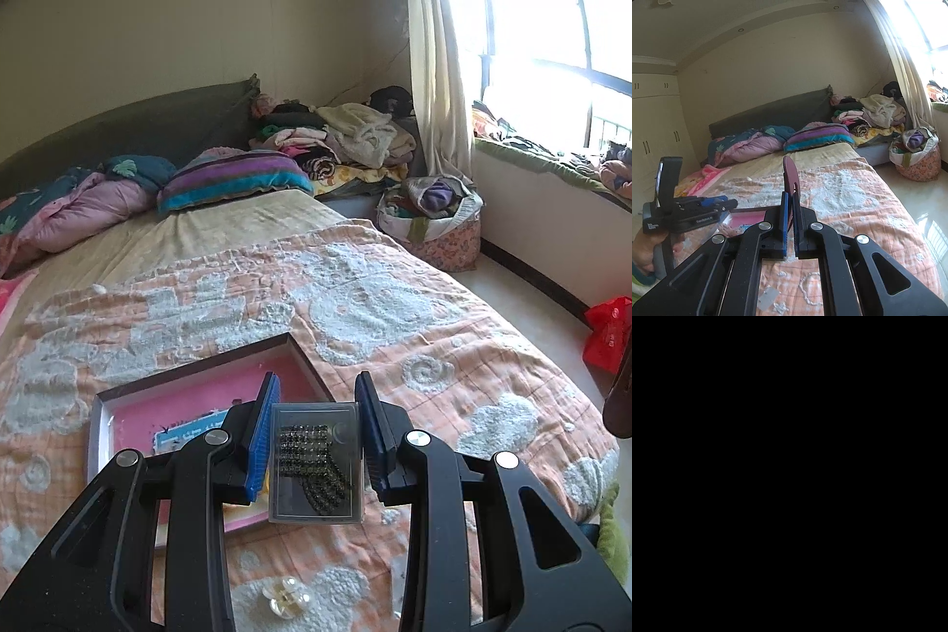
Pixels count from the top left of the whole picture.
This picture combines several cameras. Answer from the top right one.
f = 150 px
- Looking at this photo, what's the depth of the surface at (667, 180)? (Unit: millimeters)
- 145 mm
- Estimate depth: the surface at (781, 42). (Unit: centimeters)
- 198.9 cm
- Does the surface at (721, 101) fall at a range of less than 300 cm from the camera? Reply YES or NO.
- YES
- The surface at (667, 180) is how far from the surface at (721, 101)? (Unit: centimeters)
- 274.8 cm
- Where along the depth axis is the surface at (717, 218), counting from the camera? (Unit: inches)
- 7.5 in
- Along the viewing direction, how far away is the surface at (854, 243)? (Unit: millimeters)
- 65 mm
